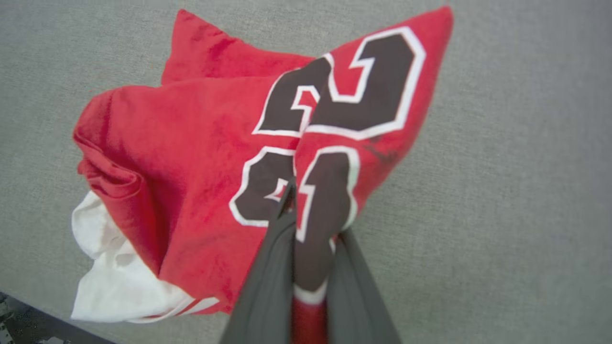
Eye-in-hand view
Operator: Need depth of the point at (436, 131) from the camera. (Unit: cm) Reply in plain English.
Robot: The image puts the point at (436, 131) at a depth of 18.2 cm.
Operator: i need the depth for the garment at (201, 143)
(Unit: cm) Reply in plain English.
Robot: Looking through the camera, the garment at (201, 143) is about 13.3 cm away.
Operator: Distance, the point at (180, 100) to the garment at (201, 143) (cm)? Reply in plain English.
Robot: The segment joining the point at (180, 100) and the garment at (201, 143) has a length of 3.5 cm.
